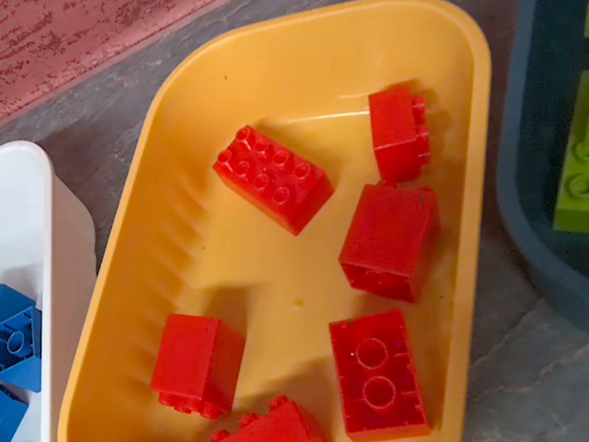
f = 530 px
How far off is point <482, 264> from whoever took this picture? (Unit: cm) Roughly 26.8 centimeters.
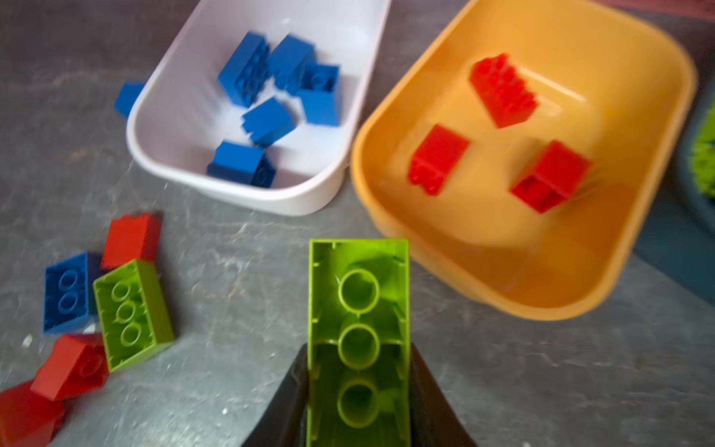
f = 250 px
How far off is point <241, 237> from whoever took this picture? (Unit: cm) Roughly 21.8 centimeters.
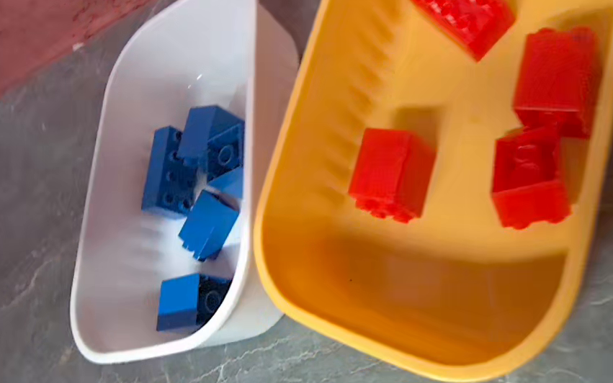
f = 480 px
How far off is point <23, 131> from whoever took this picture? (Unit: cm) Roughly 67.4 centimeters.
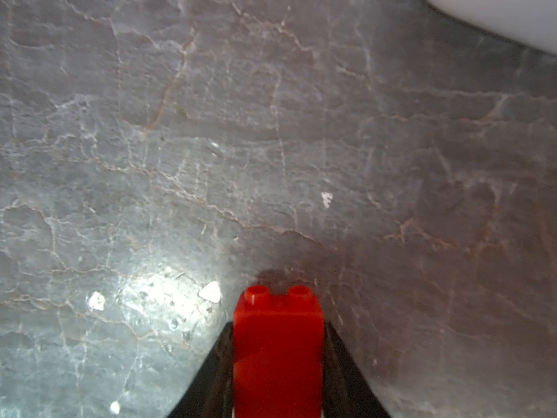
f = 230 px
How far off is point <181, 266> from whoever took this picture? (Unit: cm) Roughly 9.7 centimeters.
